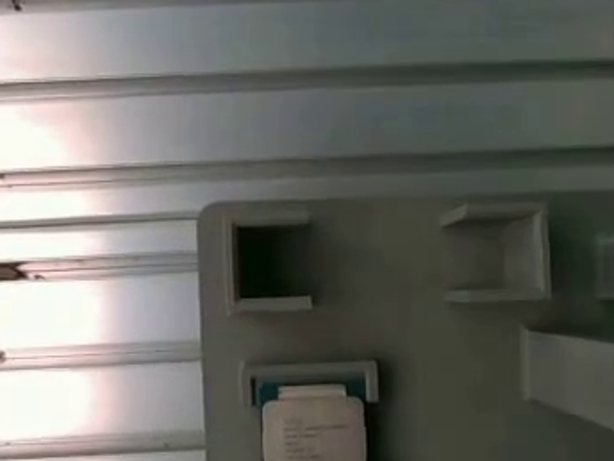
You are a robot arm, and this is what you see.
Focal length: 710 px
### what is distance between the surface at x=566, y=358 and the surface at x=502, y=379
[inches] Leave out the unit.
1.9

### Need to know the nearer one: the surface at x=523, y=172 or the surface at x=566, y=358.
surface at x=566, y=358

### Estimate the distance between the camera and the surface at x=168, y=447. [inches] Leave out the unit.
12.1

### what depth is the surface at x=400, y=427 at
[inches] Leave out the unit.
12.0

